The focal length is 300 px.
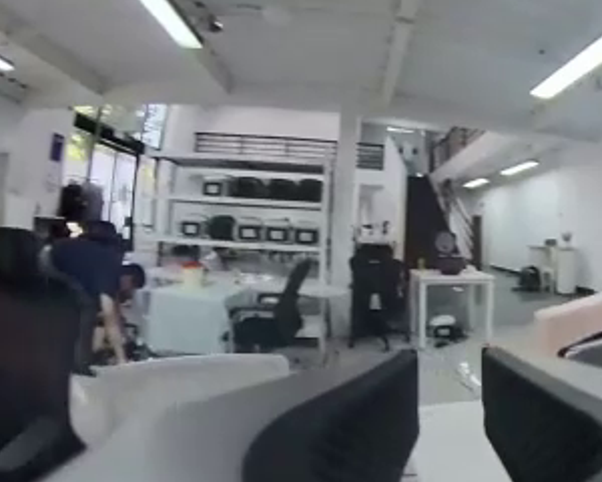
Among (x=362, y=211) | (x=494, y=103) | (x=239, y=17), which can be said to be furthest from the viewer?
(x=362, y=211)

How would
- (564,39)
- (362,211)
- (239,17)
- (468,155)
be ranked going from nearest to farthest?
(564,39) → (239,17) → (468,155) → (362,211)

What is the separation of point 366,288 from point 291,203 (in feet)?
3.623

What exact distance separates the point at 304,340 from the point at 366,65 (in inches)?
115.90

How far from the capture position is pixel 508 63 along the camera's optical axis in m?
2.083

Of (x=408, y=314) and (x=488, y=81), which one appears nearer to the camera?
(x=488, y=81)

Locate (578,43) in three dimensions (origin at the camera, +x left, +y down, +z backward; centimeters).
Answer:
(-213.2, -168.9, -143.0)

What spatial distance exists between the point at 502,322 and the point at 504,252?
2656 millimetres

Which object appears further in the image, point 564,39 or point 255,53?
point 255,53

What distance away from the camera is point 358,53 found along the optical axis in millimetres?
2634

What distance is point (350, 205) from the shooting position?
3470 mm

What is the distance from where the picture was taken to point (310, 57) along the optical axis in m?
2.880

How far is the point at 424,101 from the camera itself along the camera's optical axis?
3.288 metres

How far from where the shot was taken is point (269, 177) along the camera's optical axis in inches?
131.45

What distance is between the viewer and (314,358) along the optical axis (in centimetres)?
285.6

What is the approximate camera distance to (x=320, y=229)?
3.082 metres

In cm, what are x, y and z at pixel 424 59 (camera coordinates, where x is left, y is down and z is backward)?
(-106.2, -178.0, -245.1)

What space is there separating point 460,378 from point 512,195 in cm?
434.0

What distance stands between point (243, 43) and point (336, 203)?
76.29 inches

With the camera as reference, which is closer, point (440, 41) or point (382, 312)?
point (440, 41)

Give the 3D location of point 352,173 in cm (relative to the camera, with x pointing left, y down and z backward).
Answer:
(-56.2, -78.0, -348.1)

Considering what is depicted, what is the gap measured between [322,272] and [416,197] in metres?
2.918

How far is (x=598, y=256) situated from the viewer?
2923 mm
